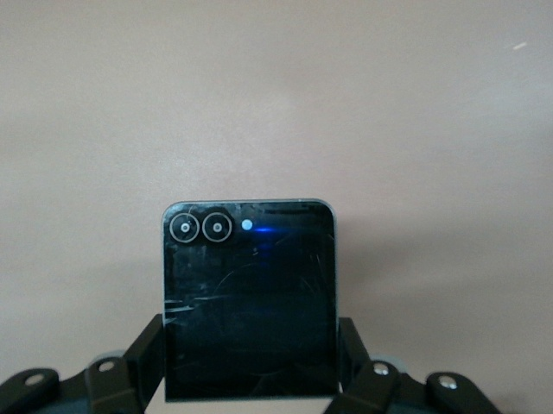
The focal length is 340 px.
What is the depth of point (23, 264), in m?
0.286
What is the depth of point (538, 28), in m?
0.272
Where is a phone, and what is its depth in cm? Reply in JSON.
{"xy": [251, 315], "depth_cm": 13.6}
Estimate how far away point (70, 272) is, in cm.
28.5
